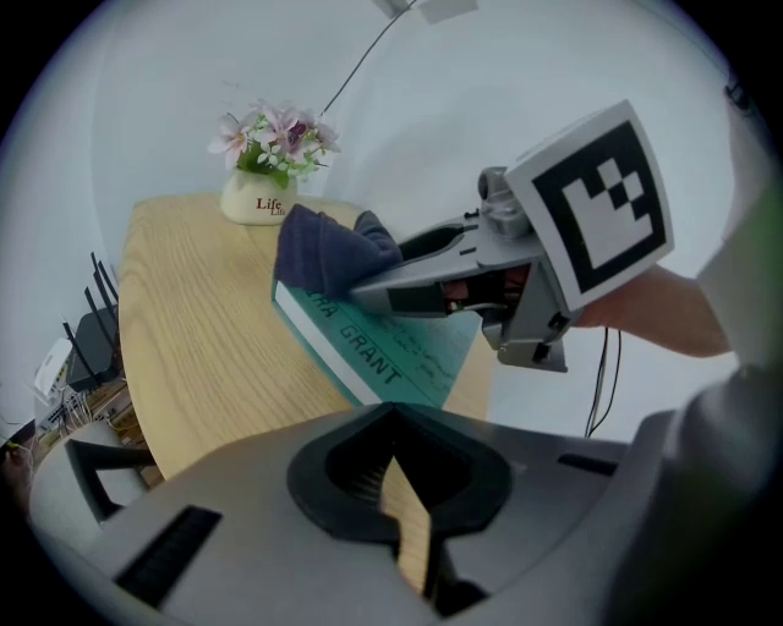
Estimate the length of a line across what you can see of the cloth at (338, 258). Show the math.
Actual size ≈ 5.6 cm
Opposite edges: (335, 298), (341, 225)
Size in the image = √((341 − 335)² + (298 − 225)²) = 73 px
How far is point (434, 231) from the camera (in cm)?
15.4
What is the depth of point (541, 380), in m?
0.431
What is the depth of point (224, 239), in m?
0.185
